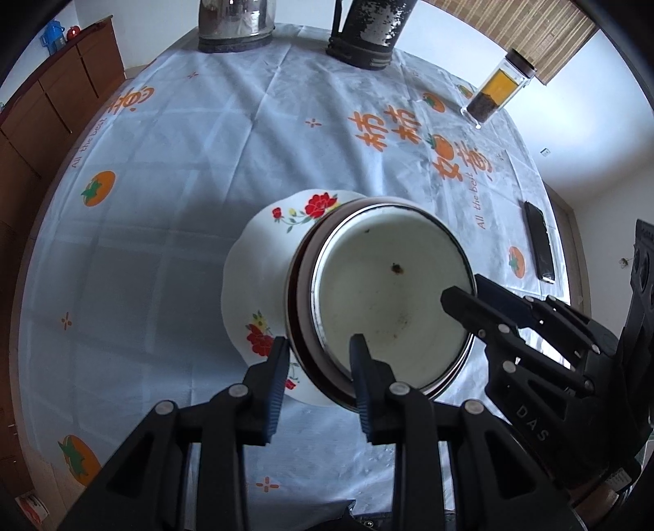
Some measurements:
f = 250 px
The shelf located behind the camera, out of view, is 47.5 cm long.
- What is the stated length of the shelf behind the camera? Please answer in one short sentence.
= The shelf is 47.5 cm long.
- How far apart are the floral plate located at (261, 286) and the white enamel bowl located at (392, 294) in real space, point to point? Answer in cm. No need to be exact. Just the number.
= 10
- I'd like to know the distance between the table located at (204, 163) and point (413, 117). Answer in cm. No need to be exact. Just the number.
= 34
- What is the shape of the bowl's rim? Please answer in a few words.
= Round
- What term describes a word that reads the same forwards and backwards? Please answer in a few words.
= A palindrome
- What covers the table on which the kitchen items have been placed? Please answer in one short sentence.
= A pale tablecloth with orange fruit motifs lies on the table.
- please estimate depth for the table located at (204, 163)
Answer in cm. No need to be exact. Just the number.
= 24
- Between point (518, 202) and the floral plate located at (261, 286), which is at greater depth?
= point (518, 202)
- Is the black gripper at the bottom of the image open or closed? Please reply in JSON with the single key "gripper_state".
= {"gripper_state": "open"}
